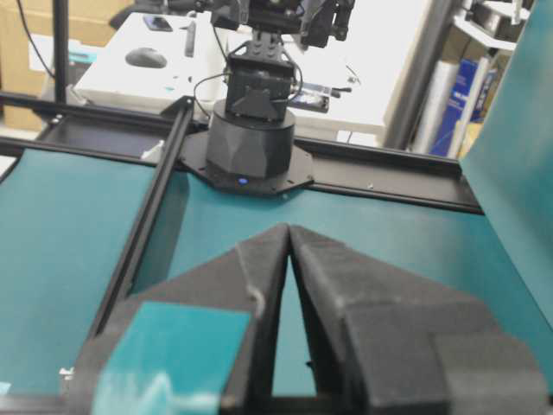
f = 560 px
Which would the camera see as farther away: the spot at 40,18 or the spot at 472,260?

The spot at 40,18.

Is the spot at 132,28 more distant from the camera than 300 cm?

Nope.

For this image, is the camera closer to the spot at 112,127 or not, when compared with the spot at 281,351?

Nope.

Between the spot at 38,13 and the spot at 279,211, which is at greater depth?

The spot at 38,13.

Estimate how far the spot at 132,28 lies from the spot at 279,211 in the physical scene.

116.4 cm.

